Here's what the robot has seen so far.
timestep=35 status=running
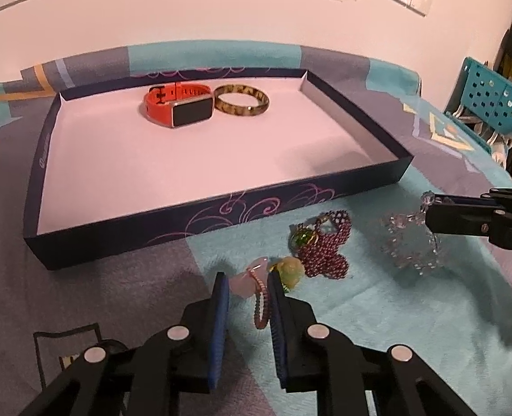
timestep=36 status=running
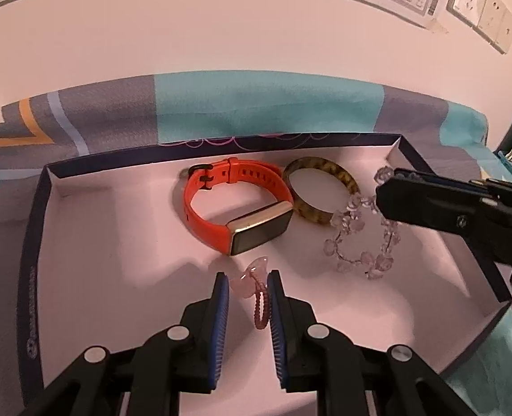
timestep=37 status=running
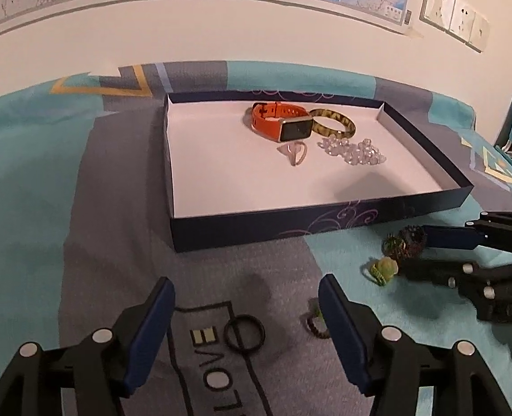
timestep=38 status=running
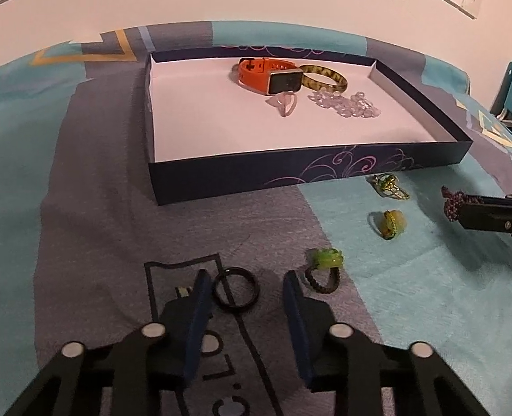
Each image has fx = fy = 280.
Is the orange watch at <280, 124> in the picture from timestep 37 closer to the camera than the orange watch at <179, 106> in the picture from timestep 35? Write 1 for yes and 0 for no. 0
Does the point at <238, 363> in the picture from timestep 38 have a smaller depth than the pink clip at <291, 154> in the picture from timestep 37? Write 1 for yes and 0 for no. 1
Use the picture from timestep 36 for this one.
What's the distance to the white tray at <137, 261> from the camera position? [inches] 5.6 inches
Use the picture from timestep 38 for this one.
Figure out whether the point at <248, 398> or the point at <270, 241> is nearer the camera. the point at <248, 398>
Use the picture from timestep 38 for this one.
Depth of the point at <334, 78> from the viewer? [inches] 12.0 inches
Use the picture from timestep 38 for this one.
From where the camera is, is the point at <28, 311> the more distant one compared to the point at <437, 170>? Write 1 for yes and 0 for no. 0
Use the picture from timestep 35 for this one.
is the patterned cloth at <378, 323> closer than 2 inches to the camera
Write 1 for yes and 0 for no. 0
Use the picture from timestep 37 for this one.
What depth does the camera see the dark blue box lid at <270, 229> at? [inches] 6.9 inches
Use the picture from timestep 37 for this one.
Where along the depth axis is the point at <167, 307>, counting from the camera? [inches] 4.0 inches
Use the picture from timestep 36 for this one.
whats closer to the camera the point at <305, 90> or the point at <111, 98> the point at <111, 98>
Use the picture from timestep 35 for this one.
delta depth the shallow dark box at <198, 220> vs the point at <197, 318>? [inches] 2.5 inches
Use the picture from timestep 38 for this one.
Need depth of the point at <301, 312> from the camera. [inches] 3.6 inches
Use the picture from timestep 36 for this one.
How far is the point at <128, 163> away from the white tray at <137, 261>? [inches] 2.5 inches
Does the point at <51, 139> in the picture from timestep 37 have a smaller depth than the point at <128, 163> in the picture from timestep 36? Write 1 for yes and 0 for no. 0
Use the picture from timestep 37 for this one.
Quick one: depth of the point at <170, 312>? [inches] 4.1 inches
